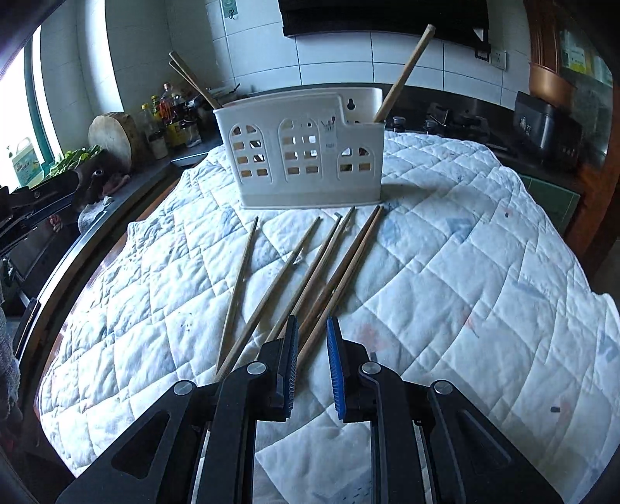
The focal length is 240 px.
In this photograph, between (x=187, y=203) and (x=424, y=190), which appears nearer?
(x=424, y=190)

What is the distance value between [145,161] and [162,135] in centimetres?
12.7

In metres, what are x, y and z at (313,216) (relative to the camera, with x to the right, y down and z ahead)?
(0.006, -0.057, 0.284)

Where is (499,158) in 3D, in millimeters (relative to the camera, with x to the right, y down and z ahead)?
(552, -306, 474)

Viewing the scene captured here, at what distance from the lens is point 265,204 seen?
0.308 metres

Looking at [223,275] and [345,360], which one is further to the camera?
[223,275]

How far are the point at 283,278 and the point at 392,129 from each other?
0.650m

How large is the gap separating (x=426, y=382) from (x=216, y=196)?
1.250 feet

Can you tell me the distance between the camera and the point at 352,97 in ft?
0.791

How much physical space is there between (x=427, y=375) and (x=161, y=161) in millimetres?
978

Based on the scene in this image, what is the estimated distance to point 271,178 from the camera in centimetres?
27.8

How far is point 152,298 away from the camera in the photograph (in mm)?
226

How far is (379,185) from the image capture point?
27.7cm

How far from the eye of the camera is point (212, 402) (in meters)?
0.067

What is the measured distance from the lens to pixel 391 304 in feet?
0.627

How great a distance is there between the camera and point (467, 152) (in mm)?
413

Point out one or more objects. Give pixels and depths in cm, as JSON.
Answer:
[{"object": "white plastic utensil holder", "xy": [302, 155], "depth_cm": 25.0}, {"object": "quilted cloth", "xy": [465, 252], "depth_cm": 21.9}]
